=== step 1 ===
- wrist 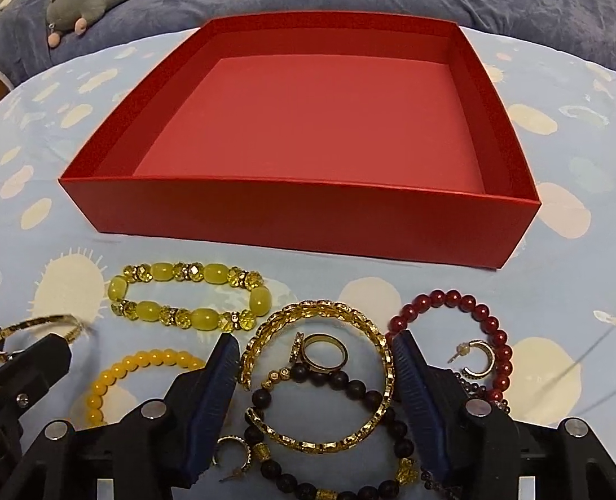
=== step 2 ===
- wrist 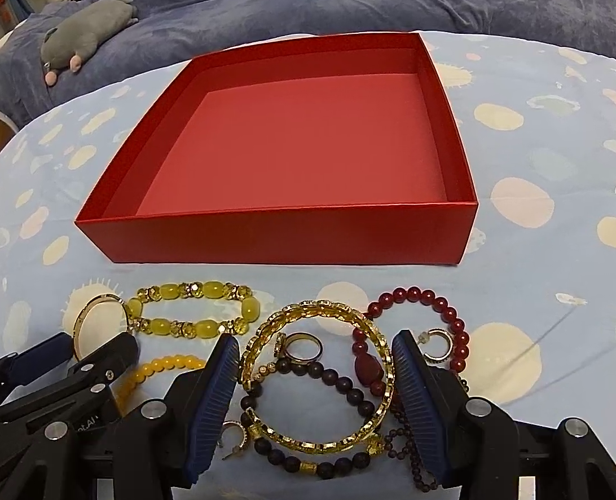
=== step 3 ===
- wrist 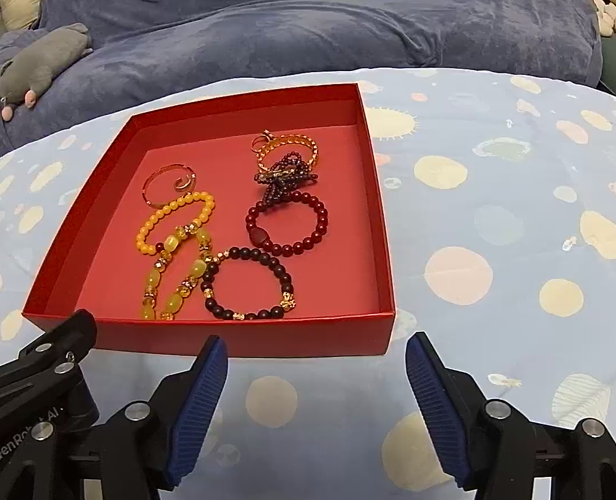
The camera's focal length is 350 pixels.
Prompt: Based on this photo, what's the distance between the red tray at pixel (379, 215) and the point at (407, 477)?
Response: 5.7 inches

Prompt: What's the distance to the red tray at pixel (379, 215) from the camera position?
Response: 7.7 inches

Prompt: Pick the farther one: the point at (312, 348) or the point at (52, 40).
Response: the point at (52, 40)

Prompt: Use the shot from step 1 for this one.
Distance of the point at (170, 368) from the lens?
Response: 5.7 inches

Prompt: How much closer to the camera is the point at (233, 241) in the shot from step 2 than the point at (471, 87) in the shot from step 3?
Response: 7.5 inches

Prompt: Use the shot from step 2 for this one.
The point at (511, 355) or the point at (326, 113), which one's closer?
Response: the point at (511, 355)

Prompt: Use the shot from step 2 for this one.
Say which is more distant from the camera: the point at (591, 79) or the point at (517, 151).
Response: the point at (591, 79)

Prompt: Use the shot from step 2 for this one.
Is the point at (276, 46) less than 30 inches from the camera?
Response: yes

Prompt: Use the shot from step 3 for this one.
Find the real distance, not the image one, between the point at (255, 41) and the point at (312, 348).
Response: 32.7 inches

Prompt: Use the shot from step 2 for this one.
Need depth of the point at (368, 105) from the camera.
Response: 11.6 inches

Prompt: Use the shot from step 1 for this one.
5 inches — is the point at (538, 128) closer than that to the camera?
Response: no

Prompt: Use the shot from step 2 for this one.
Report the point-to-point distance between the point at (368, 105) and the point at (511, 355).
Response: 9.4 inches

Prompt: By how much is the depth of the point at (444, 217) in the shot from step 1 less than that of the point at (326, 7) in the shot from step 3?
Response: 26.3 inches

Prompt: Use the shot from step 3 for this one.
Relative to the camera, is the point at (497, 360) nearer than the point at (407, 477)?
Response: no

